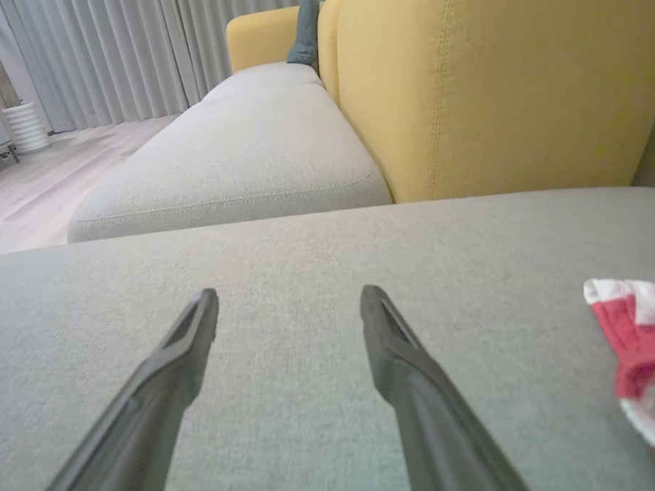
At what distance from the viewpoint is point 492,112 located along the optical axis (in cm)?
45.5

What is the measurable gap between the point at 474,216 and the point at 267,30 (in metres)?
2.526

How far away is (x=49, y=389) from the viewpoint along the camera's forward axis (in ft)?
0.612

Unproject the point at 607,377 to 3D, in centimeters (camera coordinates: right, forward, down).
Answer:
(13.7, 18.3, 6.5)

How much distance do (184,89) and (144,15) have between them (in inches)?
25.86

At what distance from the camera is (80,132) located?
3219mm

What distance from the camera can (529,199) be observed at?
382 mm

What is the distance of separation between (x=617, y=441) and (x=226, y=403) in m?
0.177

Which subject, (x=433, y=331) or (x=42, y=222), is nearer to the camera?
(x=433, y=331)

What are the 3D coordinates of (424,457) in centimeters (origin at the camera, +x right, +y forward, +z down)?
(1.8, 6.4, 3.9)

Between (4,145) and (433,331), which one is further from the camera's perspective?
(4,145)

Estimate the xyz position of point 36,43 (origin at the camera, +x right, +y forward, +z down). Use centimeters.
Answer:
(-266.9, 301.2, -187.9)

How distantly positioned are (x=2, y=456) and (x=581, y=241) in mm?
400

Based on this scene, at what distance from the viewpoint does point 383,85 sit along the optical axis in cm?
63.2

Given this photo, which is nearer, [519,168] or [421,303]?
[421,303]

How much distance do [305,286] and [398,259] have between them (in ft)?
0.253

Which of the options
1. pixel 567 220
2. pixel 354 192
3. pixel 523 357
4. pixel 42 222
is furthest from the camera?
pixel 42 222

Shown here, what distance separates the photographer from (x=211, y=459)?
151 mm

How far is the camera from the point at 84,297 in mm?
265

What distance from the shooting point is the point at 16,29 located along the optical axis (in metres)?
2.940

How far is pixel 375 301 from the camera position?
10.0 centimetres

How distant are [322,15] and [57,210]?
155.8 cm

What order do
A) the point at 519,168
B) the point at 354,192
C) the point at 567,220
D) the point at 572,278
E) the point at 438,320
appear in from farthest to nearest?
the point at 354,192, the point at 519,168, the point at 567,220, the point at 572,278, the point at 438,320
